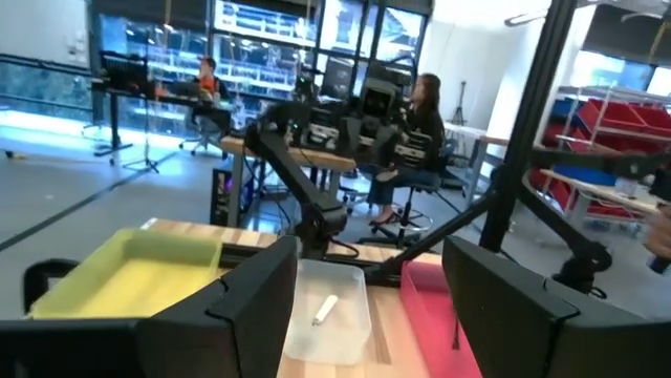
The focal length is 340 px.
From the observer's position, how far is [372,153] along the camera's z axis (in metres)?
0.46

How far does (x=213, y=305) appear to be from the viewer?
63mm

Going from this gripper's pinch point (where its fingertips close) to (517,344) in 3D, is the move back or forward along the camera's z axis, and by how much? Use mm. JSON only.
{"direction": "back", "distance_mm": 40}

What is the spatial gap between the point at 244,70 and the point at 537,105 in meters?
4.38

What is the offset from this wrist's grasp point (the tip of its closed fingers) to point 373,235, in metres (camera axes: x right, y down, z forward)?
(0.284, 0.348, 2.774)

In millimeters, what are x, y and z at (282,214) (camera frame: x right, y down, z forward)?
(-461, 183, 2780)

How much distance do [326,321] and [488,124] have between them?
4.63 m

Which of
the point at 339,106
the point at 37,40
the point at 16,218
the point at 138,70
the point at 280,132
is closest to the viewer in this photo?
the point at 339,106

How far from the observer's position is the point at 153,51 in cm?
420.2

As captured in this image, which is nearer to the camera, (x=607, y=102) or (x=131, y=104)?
(x=607, y=102)

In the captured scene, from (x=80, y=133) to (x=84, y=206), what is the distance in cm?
217.3

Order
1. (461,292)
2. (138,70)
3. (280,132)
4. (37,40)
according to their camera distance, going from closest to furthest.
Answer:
(461,292) → (280,132) → (138,70) → (37,40)

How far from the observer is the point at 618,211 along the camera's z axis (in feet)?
11.76

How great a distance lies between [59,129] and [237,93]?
219.3cm

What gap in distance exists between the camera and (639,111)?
357.7 centimetres

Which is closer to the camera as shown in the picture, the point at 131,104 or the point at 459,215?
the point at 459,215

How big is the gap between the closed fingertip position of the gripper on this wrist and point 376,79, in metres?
0.46

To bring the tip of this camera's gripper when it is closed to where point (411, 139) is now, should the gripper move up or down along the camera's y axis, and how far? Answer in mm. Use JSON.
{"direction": "up", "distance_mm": 97}

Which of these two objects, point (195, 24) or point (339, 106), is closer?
point (339, 106)

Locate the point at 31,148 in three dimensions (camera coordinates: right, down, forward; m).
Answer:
(-3.197, -0.455, 3.497)

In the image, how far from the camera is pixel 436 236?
0.69 m

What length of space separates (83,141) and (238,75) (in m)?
2.00

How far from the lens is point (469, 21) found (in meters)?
4.31

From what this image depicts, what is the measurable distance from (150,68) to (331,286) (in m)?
3.78

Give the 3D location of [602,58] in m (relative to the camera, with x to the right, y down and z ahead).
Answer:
(3.422, -1.740, 4.364)

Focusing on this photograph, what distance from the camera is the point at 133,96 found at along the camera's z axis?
355.5cm

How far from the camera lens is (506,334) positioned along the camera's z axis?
2.88 inches
